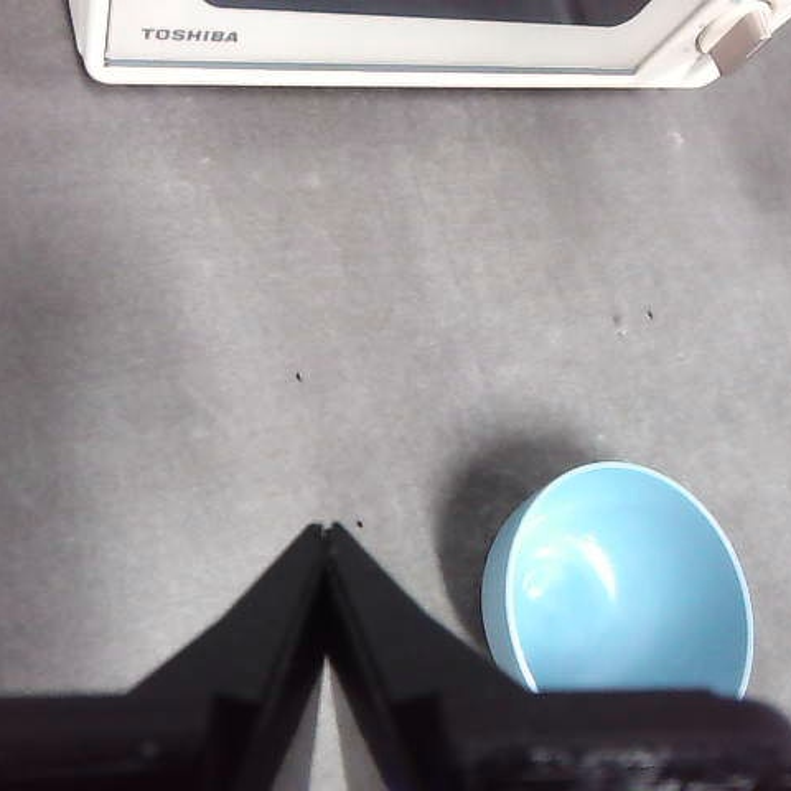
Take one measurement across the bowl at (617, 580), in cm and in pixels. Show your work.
Actual size ≈ 11.5 cm
Opposite edges: (483, 574), (745, 581)
Size in the image = √((745 − 483)² + (581 − 574)²) = 262 px
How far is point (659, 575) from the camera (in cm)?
35.4
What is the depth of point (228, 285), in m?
0.347
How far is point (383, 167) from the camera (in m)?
0.393
